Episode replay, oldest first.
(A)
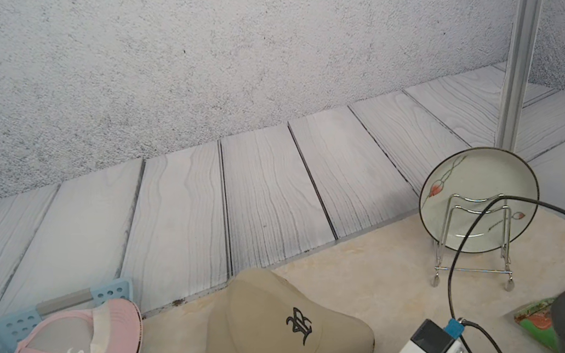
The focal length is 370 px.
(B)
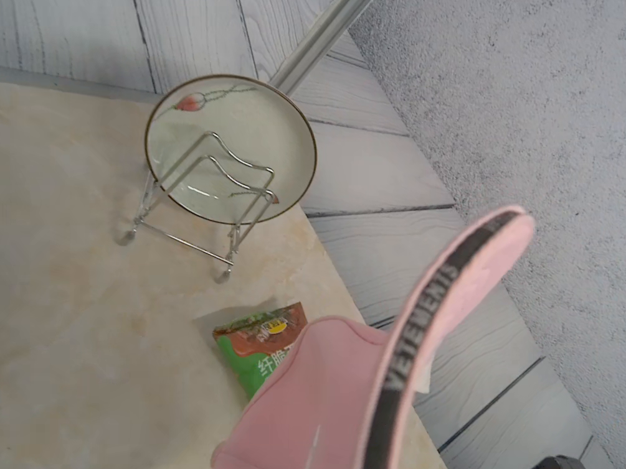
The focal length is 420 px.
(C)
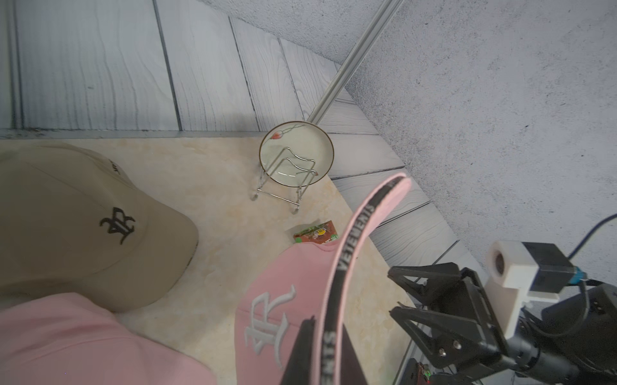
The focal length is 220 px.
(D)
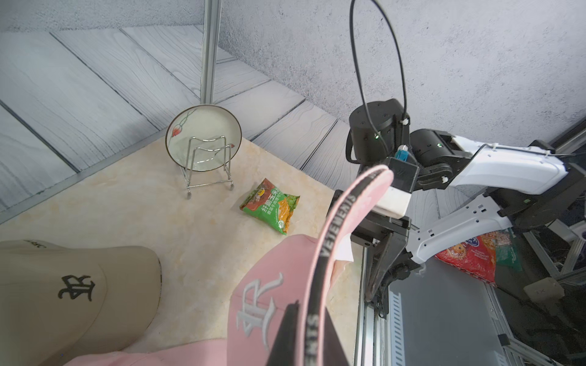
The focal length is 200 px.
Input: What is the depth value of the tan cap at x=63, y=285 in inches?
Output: 10.9
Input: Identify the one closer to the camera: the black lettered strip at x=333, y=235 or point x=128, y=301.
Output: black lettered strip at x=333, y=235
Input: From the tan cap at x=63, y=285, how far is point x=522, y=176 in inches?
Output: 26.7
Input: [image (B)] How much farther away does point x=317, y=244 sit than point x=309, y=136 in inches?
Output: 9.9
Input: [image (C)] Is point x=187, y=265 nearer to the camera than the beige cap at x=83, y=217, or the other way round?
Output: beige cap at x=83, y=217
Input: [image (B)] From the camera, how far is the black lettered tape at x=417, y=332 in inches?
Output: 2.8
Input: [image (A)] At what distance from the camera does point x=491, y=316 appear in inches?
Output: 20.2
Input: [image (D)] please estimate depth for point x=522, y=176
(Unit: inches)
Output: 12.3
